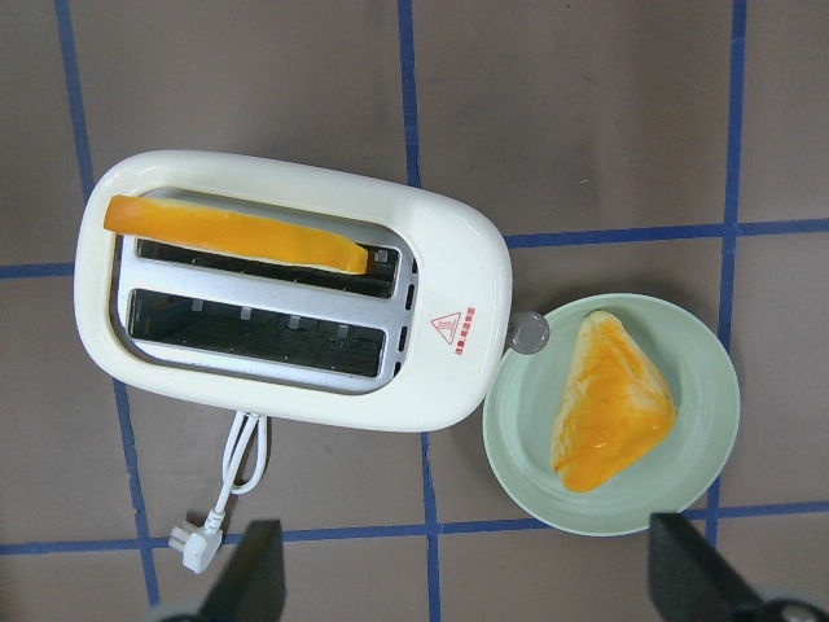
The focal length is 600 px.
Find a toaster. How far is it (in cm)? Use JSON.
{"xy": [393, 349], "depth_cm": 31.0}
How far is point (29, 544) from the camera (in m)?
0.517
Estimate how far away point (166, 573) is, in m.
0.521
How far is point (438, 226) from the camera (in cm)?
29.7
